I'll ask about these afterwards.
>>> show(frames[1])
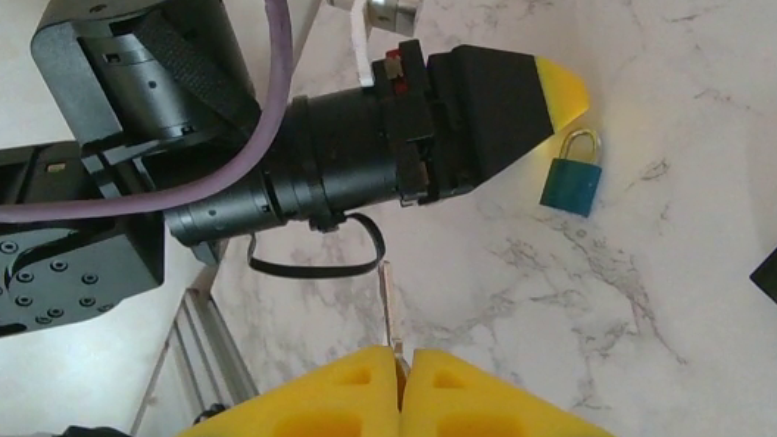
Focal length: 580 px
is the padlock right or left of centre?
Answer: Right.
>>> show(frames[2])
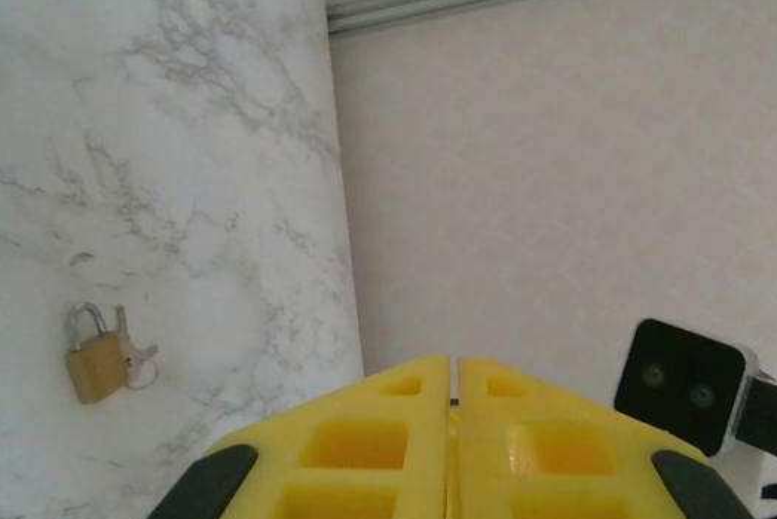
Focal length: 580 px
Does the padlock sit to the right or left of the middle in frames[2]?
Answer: Left.
